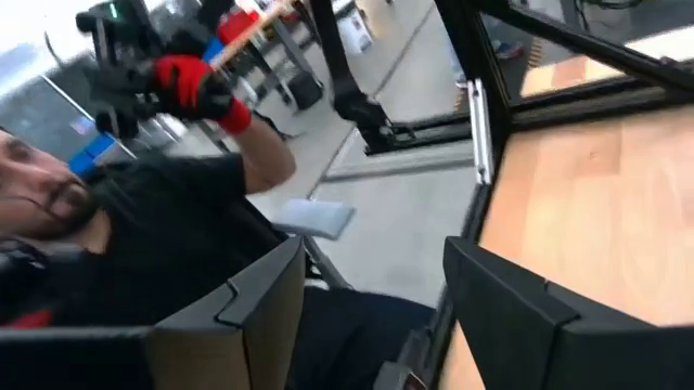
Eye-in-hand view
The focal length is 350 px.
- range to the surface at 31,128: 3.61 m
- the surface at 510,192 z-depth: 0.47 m
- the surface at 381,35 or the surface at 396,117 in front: the surface at 396,117
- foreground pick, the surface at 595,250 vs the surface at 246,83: the surface at 595,250
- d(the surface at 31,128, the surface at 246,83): 2.27 m
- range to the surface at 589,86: 0.50 m
